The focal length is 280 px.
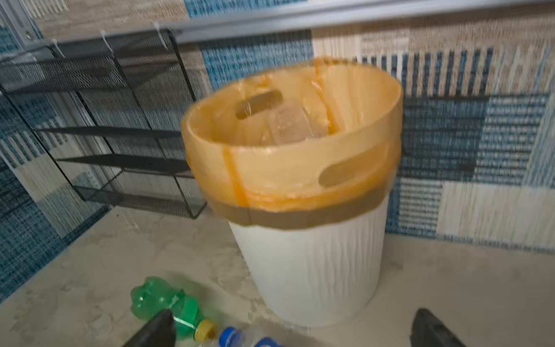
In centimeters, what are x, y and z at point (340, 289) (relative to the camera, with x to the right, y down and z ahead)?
(8.5, 14.4, 36.9)

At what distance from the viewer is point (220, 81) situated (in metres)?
0.54

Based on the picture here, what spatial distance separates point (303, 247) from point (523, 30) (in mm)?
368

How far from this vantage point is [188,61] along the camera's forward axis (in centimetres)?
54.1

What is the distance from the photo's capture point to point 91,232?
28.47 inches

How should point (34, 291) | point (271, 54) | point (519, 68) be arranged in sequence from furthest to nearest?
point (34, 291) > point (271, 54) > point (519, 68)

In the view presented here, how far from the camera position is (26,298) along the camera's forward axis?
58.5cm

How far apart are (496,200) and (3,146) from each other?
0.97 metres

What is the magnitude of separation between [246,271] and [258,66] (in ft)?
1.14

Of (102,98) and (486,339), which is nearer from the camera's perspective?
(486,339)

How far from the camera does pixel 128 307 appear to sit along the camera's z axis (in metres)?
0.52

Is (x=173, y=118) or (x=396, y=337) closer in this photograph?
(x=396, y=337)

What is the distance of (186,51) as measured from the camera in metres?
0.53

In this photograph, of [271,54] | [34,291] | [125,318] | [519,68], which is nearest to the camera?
[519,68]

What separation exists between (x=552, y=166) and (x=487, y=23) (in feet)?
0.74

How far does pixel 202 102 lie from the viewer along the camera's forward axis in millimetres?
392

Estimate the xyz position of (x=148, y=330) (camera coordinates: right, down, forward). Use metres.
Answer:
(-0.037, 0.042, 0.084)

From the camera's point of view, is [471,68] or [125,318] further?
[125,318]

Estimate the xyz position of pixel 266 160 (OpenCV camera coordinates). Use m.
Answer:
(-0.009, -0.011, 0.253)

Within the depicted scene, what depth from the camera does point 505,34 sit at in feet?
1.10

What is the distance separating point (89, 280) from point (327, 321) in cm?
48.6

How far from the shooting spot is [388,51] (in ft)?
1.31

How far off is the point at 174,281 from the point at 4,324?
0.31 metres
